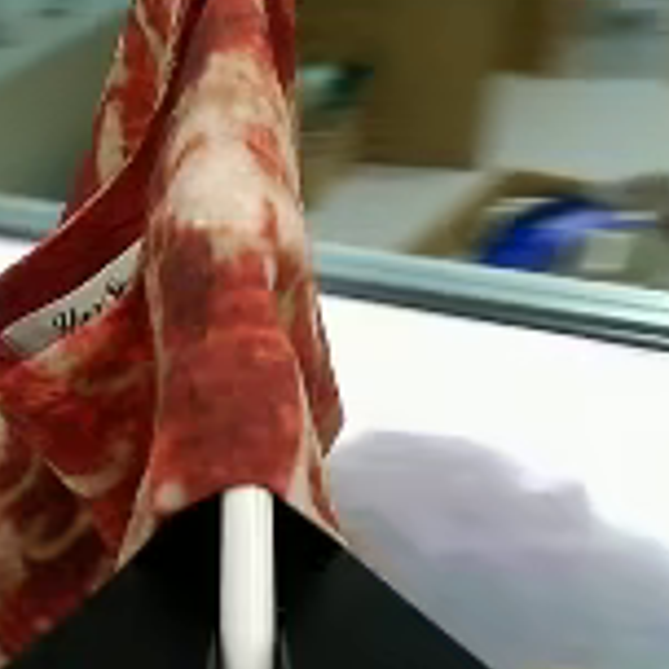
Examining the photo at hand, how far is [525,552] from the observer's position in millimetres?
633

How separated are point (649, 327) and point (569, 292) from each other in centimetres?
7.6

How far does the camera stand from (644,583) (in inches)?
23.96

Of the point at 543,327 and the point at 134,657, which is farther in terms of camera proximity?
the point at 543,327

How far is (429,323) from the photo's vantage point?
87.3cm

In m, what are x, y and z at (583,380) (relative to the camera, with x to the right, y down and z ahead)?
(0.188, 0.036, 0.791)

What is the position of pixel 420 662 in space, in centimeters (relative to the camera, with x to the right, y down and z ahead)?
(0.9, 3.4, 10.5)

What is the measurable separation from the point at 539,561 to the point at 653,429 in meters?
0.165

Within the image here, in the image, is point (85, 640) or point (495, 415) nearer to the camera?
point (85, 640)

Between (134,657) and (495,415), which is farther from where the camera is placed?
(495,415)

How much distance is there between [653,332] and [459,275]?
17.5cm

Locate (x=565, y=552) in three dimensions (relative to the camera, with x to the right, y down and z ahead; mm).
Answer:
(142, 135, 632)

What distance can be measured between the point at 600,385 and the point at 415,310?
182 mm

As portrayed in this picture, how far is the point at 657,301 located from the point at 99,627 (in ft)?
2.601

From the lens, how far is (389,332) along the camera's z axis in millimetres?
862

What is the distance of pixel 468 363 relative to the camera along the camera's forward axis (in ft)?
2.685

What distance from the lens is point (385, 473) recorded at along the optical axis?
70.4 cm

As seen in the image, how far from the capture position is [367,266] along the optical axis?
947mm

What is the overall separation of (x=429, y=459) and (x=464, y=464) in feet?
0.080

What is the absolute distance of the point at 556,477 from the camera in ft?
2.276

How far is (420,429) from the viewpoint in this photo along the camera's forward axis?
29.40 inches
